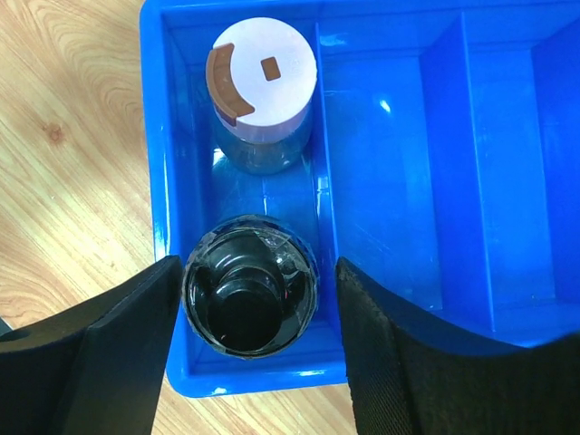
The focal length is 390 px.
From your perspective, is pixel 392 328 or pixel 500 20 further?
pixel 500 20

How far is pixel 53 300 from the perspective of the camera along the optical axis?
261 millimetres

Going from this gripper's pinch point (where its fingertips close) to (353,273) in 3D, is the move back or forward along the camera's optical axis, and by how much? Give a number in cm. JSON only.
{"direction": "back", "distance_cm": 2.6}

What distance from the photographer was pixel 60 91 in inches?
10.41

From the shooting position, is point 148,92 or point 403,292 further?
point 403,292

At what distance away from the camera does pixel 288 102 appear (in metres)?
0.162

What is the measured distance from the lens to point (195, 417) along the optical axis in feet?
0.877

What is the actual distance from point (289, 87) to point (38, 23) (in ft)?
0.726

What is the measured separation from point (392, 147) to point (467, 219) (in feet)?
0.241

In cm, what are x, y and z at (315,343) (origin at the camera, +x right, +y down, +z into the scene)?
(1.4, 6.9, 21.3)

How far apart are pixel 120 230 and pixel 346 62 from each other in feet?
0.642

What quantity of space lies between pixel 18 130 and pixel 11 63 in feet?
0.158

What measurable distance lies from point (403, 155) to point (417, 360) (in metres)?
0.233

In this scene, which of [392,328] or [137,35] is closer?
[392,328]

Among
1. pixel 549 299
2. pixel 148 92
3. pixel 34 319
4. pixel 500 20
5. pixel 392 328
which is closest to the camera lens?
pixel 392 328

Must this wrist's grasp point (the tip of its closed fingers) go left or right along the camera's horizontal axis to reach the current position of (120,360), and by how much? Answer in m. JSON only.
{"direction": "left", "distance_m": 0.027}

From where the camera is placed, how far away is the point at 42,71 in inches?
10.38

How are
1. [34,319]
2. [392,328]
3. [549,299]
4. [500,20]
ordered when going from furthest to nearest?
[549,299] > [34,319] > [500,20] > [392,328]

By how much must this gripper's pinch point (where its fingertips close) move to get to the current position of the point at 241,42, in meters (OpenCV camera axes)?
(-0.007, -0.092, 0.013)

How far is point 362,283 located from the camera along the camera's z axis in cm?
11.4

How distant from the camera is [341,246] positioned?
27.4cm

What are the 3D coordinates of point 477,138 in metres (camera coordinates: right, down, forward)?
(0.133, -0.056, 0.283)

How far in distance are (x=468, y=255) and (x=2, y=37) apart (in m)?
0.344

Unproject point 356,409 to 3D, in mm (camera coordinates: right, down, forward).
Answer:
(18, 53, 109)

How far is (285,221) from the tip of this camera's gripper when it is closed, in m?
0.125

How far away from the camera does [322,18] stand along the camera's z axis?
20.9 cm

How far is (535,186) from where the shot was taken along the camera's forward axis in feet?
0.934
